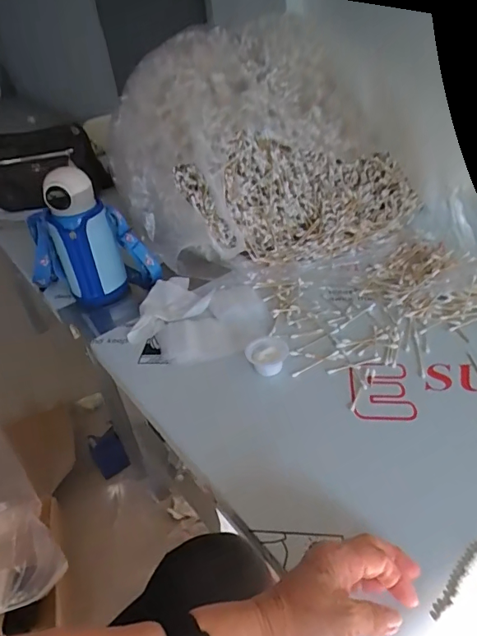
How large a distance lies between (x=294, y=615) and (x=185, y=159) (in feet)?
2.08

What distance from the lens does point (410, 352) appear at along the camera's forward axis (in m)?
0.59

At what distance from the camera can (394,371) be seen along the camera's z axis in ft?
1.87

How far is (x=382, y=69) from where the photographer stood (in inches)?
30.65

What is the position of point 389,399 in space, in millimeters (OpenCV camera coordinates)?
(175, 95, 536)

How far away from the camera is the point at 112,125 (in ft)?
2.67

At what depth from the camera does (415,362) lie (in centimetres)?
57.6

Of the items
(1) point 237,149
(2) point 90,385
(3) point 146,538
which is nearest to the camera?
(1) point 237,149

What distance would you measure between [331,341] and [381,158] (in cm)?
41.4

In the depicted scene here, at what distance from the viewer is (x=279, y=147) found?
765 millimetres

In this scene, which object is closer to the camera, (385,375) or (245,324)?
(385,375)

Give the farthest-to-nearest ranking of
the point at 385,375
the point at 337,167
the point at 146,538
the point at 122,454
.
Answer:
the point at 122,454
the point at 146,538
the point at 337,167
the point at 385,375

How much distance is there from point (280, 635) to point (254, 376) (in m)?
0.32

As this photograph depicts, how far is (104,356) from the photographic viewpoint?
2.200 ft

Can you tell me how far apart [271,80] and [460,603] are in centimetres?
74.3

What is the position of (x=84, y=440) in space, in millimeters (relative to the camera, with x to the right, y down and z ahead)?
(-334, 266, 1001)

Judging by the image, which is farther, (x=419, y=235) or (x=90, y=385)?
(x=90, y=385)

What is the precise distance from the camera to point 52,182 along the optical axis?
63.1cm

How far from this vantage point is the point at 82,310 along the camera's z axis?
75.8cm

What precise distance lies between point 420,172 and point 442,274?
8.72 inches

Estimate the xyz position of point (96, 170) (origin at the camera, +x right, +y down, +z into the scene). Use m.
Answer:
(-0.333, -0.347, 1.085)

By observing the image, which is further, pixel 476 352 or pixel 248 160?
pixel 248 160

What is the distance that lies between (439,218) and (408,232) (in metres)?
0.06
